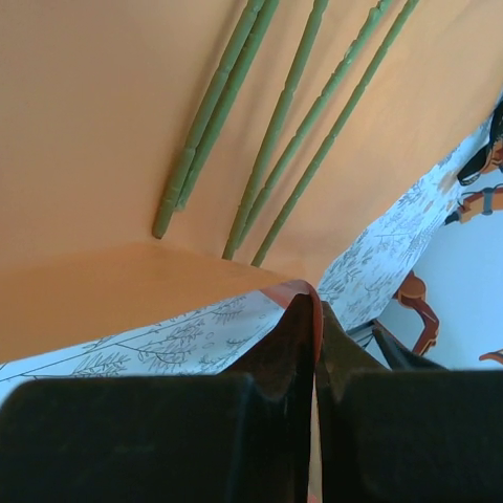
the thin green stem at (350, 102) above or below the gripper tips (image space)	above
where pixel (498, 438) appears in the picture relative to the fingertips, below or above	below
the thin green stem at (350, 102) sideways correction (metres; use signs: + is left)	-0.02
